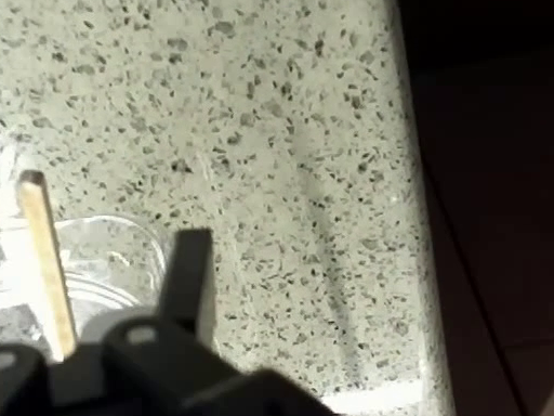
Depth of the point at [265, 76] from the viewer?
About 31.9cm.
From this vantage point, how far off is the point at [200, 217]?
Maybe 35.0cm.
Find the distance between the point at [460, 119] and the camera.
I'd say 94.9cm.
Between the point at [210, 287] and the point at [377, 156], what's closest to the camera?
The point at [210, 287], I think.
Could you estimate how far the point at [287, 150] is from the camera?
Close to 33.4cm.
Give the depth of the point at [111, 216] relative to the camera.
I'd say 34.9cm.
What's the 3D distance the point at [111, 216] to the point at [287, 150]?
Roughly 8.3cm.
